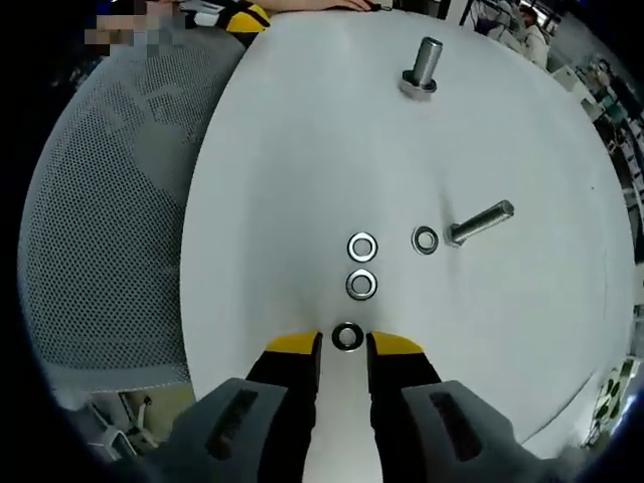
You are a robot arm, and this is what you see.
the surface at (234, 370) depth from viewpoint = 4.7 inches
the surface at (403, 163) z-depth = 5.9 inches
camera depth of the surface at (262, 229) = 5.5 inches
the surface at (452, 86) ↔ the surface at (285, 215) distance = 9.7 inches
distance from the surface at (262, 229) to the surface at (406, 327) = 4.6 inches
